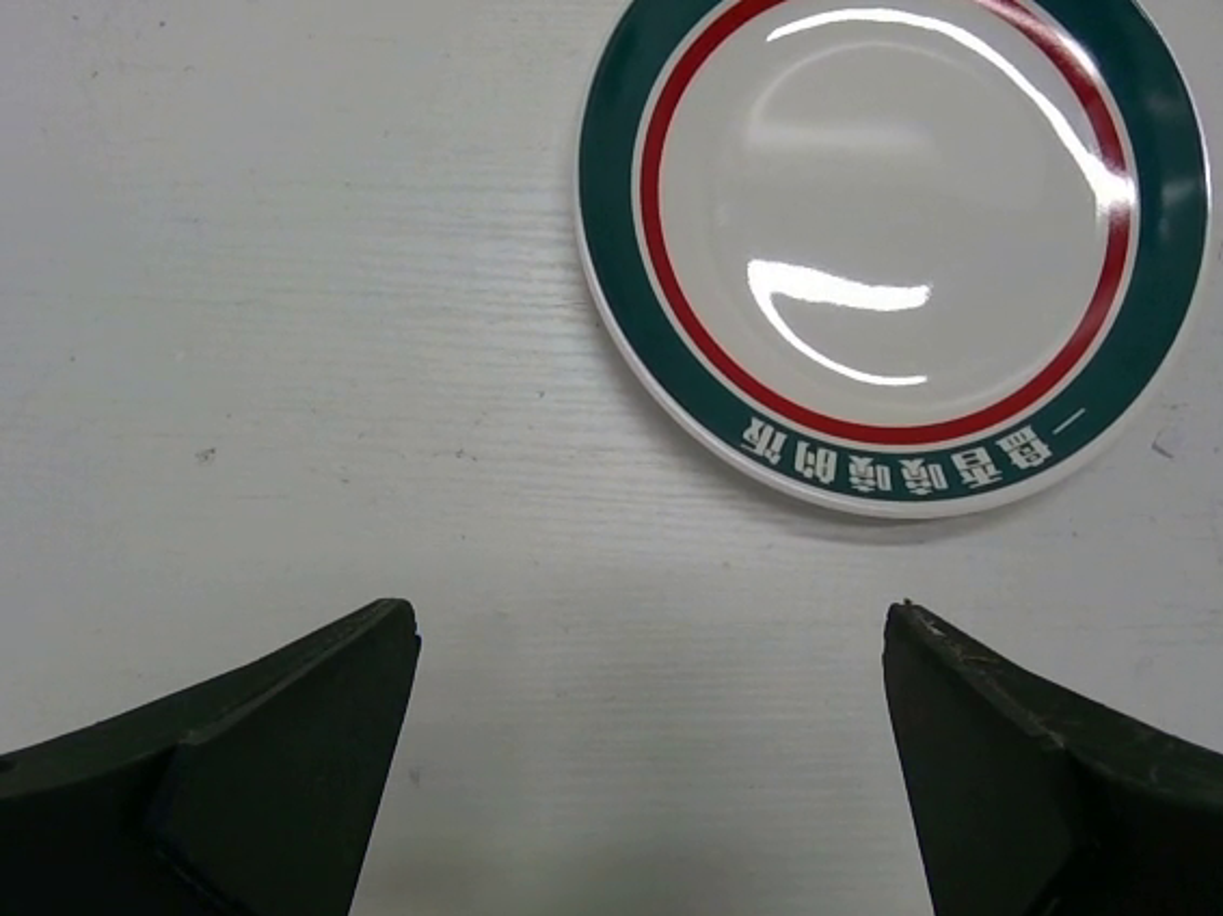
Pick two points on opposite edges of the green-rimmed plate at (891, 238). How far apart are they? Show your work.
True size ~ 17.5 cm
Edge pixels: (586, 259), (1202, 259)
Apparent size = 1202 - 586 = 616 px
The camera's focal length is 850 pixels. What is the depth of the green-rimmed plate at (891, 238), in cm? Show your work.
Distance from the camera = focal length * true size / apparent size = 850 * 17.5 / 616 = 24.1 cm
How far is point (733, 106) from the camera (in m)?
0.242
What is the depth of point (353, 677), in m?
0.124
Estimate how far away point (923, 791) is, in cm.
12.5
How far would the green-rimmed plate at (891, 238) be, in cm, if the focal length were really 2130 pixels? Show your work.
Distance from the camera = focal length * true size / apparent size = 2130 * 17.5 / 616 = 60.5 cm
